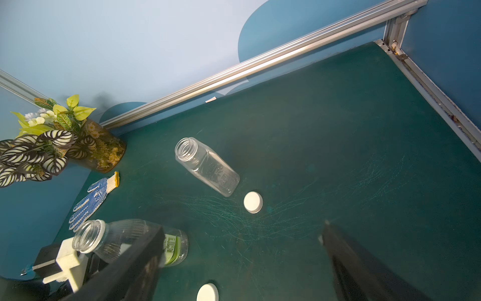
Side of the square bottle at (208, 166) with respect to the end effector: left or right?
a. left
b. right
a. left
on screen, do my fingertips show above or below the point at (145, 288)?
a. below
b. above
b. above
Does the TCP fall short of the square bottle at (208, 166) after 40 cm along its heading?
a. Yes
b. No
b. No
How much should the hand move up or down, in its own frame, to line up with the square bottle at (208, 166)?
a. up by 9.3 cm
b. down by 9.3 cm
b. down by 9.3 cm
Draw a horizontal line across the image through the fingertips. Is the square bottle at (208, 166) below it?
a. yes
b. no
b. no
